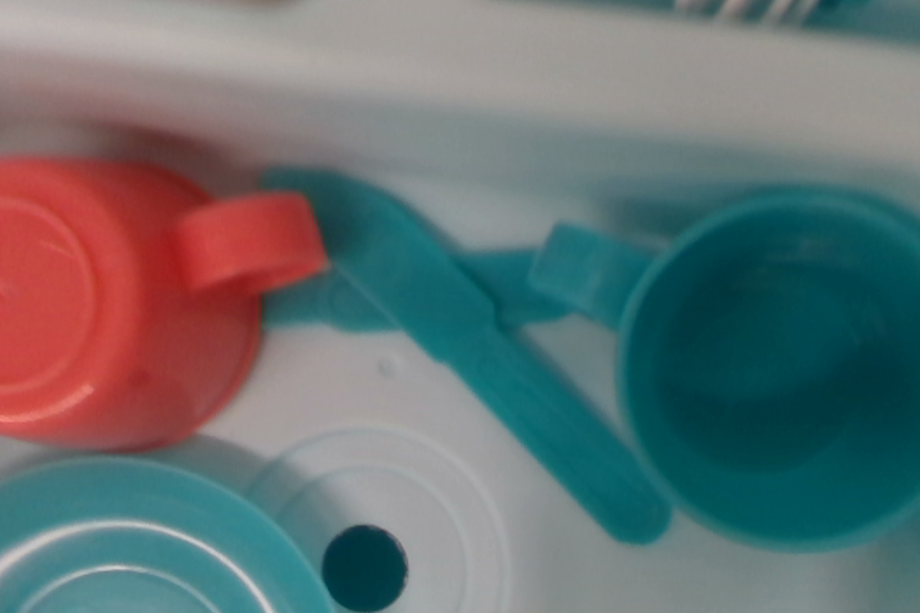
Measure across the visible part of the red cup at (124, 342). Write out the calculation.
Actual size: about 5.4 cm
Opposite edges: (122, 449), (130, 164)
Size in the image = sqrt((130 - 122)^2 + (449 - 164)^2) = 285 px
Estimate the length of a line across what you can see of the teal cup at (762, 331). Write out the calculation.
Actual size: about 5.6 cm
Opposite edges: (742, 201), (798, 549)
Size in the image = sqrt((798 - 742)^2 + (549 - 201)^2) = 352 px
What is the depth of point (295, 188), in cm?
21.3
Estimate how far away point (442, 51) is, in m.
0.16
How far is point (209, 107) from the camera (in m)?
0.18
